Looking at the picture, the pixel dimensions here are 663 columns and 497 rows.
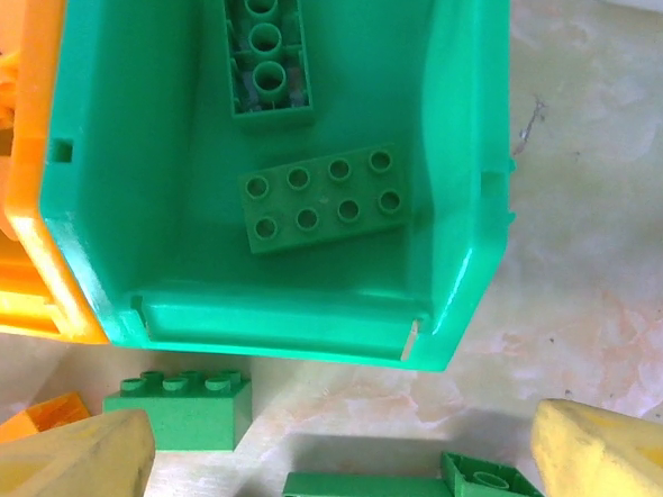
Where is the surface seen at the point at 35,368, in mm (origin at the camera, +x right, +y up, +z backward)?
(-130, -52, -189)

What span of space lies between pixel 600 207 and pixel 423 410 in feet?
0.386

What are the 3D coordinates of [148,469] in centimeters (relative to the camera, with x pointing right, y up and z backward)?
(-3.9, -4.7, -9.3)

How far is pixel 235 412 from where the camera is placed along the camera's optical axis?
0.515 ft

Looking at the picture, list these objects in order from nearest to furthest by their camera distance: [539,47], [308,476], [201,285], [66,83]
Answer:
[66,83], [201,285], [308,476], [539,47]

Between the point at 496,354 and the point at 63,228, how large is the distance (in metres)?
0.165

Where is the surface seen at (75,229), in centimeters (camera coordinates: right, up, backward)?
(-6.8, 0.5, -11.6)

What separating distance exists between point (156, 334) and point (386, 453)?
106 millimetres

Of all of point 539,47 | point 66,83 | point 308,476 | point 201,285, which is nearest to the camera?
point 66,83

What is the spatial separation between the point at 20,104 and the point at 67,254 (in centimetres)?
4.2

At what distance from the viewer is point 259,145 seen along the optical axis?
0.631 ft

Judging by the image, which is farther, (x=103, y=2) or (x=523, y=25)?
(x=523, y=25)

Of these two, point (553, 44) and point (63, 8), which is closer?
point (63, 8)

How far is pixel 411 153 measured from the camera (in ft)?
0.614

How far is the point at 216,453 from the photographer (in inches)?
7.24

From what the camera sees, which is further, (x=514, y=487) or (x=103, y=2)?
(x=514, y=487)

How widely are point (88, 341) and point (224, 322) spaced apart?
0.053 metres

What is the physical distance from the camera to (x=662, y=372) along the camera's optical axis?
0.599 feet

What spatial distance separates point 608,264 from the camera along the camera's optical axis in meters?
0.187

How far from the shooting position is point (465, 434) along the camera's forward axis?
182mm

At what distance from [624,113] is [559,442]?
0.563 ft

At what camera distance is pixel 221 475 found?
0.183 metres

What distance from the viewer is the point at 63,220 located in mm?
114
